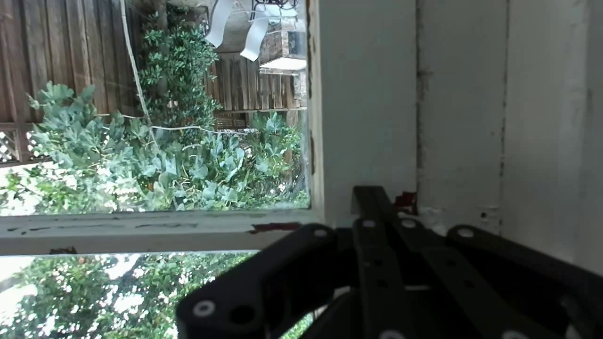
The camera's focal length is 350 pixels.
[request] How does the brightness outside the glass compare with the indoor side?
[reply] Outside is brighter
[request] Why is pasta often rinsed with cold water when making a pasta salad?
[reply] To cool it and stop cooking
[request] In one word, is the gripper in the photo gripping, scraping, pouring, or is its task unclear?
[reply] Unclear
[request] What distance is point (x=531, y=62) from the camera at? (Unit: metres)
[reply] about 0.15 m
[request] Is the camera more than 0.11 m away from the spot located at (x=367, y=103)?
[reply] yes
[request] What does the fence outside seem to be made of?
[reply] Brown wooden boards
